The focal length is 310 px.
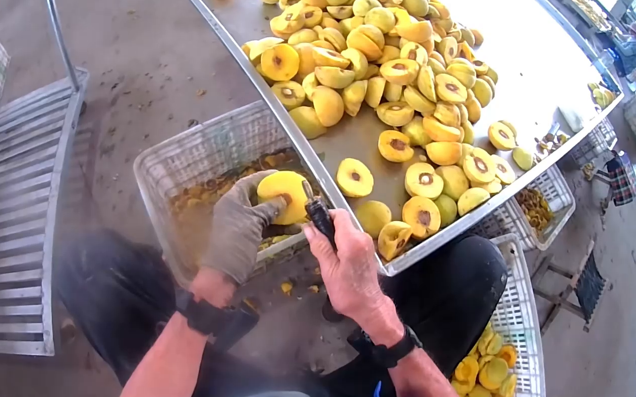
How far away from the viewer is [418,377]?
0.32m

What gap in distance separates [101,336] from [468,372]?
831 millimetres

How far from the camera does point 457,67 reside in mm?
572

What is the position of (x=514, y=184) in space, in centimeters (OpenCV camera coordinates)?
(41.8, -4.5, 56.0)

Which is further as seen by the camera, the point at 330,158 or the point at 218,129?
the point at 218,129

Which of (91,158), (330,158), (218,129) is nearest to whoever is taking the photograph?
(330,158)

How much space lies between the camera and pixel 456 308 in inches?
15.46

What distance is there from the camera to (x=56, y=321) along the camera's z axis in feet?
1.82

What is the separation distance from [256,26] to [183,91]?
511mm

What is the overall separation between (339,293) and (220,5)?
2.716ft

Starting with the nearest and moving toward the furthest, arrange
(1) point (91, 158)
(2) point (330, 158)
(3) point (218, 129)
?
(2) point (330, 158) → (3) point (218, 129) → (1) point (91, 158)

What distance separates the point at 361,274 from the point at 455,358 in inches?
9.12

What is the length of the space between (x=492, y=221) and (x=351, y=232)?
752mm

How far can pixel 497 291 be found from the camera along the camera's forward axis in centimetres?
41.3

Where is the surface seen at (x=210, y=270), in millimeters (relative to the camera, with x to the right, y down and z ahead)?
(-121, 80, 329)

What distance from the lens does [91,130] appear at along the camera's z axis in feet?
3.13

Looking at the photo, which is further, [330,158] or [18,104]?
[18,104]

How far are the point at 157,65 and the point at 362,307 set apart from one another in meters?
1.24

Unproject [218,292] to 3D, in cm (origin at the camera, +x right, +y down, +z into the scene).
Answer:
(-11.3, 10.6, 32.8)

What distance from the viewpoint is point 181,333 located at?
295mm

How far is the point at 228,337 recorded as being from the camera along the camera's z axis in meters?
0.36

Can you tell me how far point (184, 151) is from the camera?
715 millimetres
